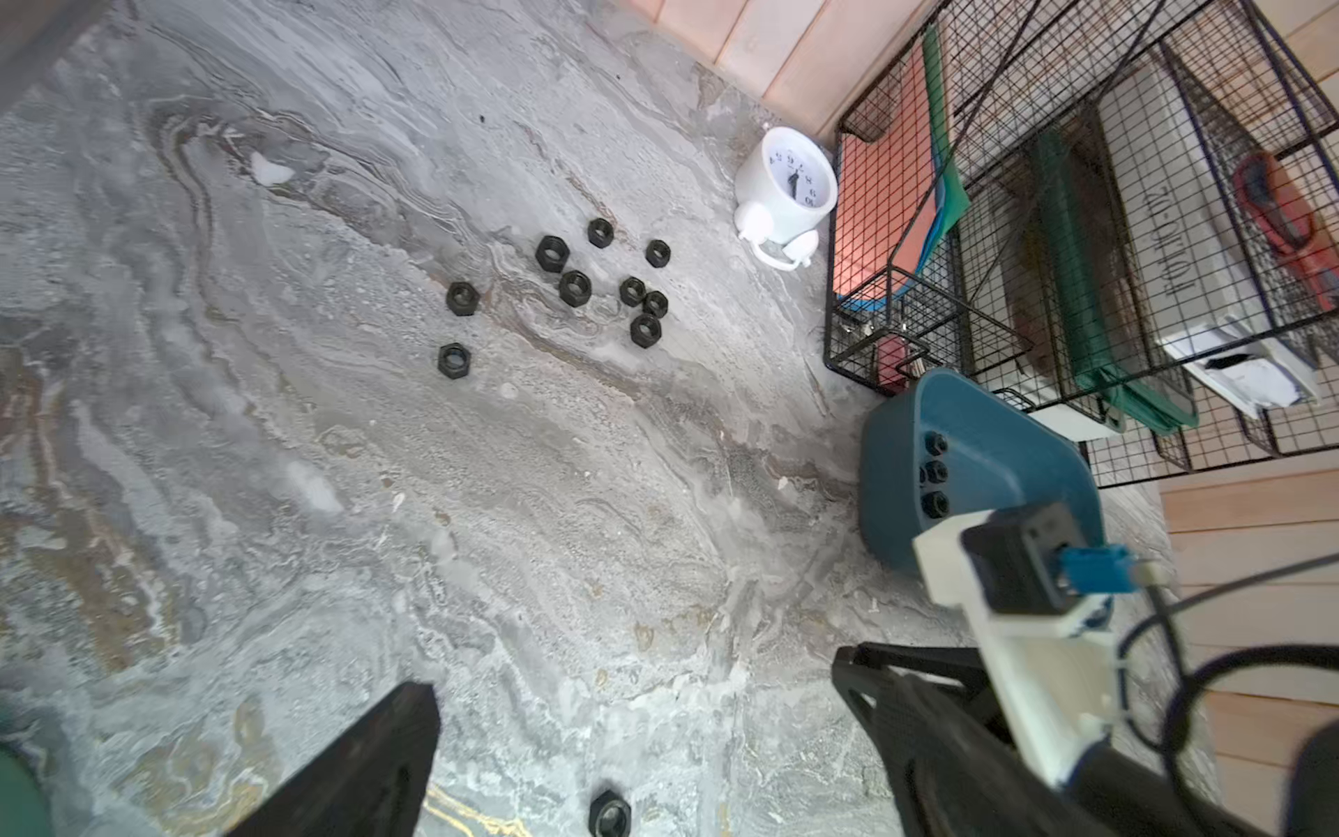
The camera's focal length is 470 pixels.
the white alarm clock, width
Around 85 mm.
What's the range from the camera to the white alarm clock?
Around 421 mm.
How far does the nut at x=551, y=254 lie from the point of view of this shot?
Around 332 mm.
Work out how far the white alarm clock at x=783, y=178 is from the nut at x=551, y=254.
Around 229 mm.
